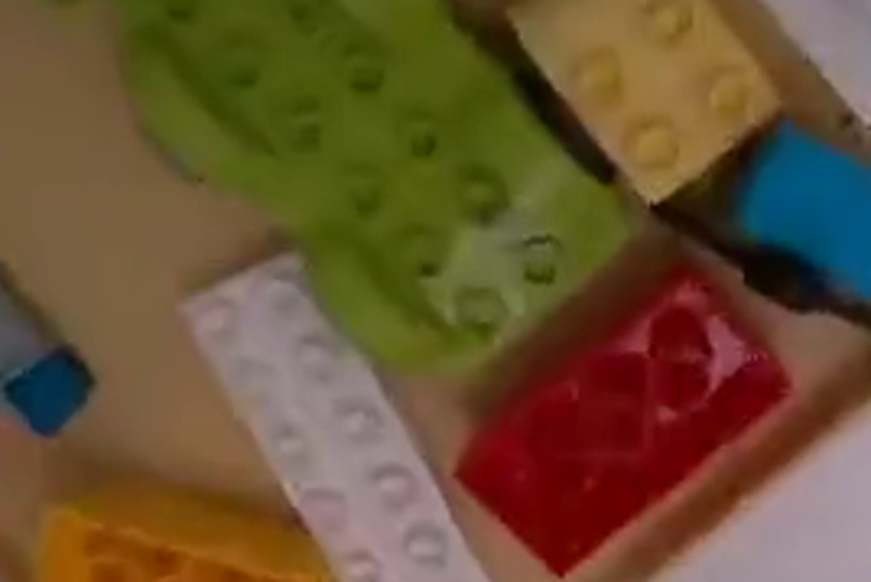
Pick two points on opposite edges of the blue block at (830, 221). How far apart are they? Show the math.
Real size ≈ 2.0 cm
Opposite edges: (809, 260), (865, 161)
Size in pixels = √((865 − 809)² + (260 − 161)²) = 114 px
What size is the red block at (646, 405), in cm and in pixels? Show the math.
Real size ≈ 6.4 cm
Opposite edges: (504, 518), (746, 326)
Size in pixels = √((746 − 504)² + (518 − 326)²) = 309 px
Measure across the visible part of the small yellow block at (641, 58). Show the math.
Real size ≈ 3.2 cm
Opposite edges: (575, 109), (715, 3)
Size in pixels = √((715 − 575)² + (109 − 3)²) = 176 px
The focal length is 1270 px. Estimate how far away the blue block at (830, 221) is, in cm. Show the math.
Distance = focal length × real size / size in pixels = 1270 × 2.0 / 114 = 22.3 cm
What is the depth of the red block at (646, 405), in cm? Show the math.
Distance = focal length × real size / size in pixels = 1270 × 6.4 / 309 = 26.3 cm
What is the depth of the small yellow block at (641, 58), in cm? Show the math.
Distance = focal length × real size / size in pixels = 1270 × 3.2 / 176 = 23.1 cm
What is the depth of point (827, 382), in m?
0.27
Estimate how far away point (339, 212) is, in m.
0.24
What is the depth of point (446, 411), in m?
0.28
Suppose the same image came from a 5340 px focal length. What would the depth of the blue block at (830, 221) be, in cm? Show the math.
Distance = focal length × real size / size in pixels = 5340 × 2.0 / 114 = 93.7 cm
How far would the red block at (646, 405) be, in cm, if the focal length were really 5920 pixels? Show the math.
Distance = focal length × real size / size in pixels = 5920 × 6.4 / 309 = 122.6 cm
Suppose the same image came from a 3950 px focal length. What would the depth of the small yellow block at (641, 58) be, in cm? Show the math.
Distance = focal length × real size / size in pixels = 3950 × 3.2 / 176 = 71.8 cm
